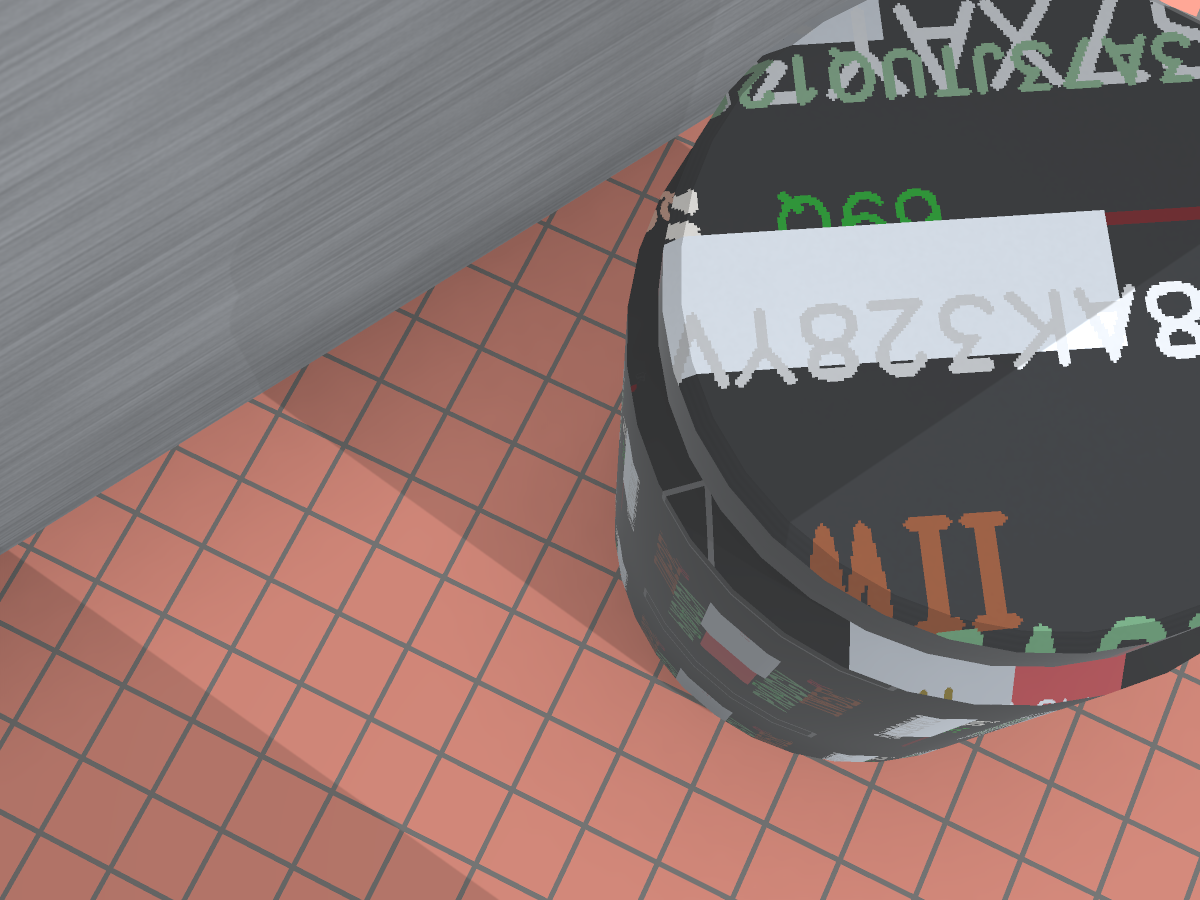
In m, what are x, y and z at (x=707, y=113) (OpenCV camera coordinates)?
(0.022, -0.070, 0.308)

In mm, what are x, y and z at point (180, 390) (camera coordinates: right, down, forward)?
(-75, -11, 263)

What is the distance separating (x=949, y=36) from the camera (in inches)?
6.81

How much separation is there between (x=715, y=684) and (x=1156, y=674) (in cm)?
8.5

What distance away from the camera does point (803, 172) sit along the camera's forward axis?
168mm

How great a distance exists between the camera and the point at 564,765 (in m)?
0.276

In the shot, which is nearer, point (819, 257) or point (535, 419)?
point (819, 257)

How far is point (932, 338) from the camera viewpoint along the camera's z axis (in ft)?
0.534

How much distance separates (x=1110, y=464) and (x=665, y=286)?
0.171ft

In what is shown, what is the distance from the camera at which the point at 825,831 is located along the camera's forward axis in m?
0.273

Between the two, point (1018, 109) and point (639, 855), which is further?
point (639, 855)

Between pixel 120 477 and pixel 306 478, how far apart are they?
0.117 ft

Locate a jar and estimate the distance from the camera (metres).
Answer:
[923,376], 0.162 metres

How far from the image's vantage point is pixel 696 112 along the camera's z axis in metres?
0.302

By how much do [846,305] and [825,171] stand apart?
1.6 cm

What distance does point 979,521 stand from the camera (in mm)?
157

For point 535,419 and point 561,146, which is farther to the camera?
point 535,419

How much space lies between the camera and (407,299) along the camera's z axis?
297mm
